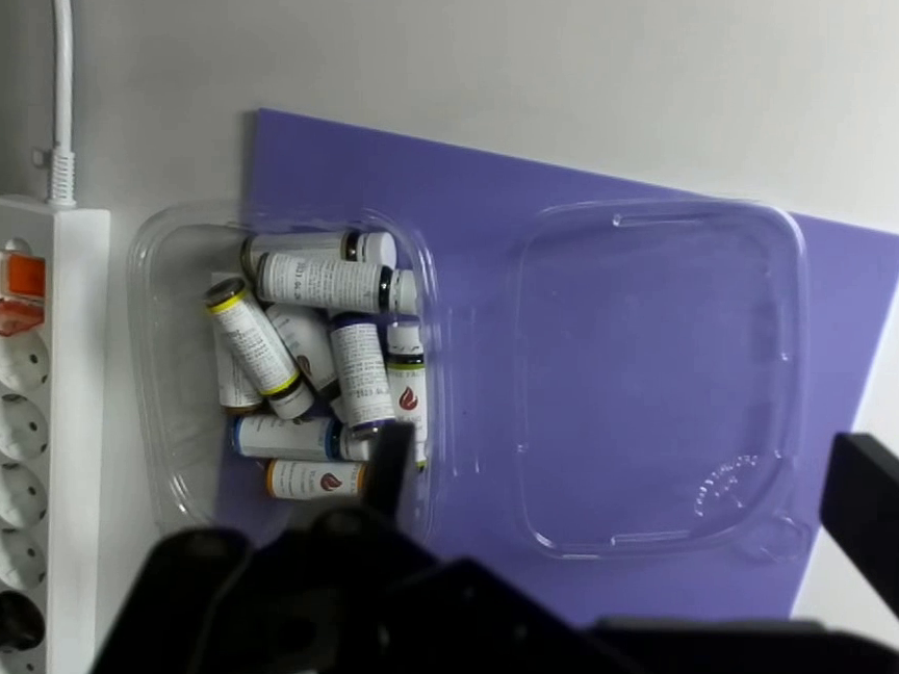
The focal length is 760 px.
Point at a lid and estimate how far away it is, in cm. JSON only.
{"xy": [656, 287], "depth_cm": 37.8}
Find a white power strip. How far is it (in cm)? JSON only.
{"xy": [45, 360], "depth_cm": 42.9}
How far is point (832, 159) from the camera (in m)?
0.348
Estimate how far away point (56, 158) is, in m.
0.411
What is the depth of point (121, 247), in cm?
44.1
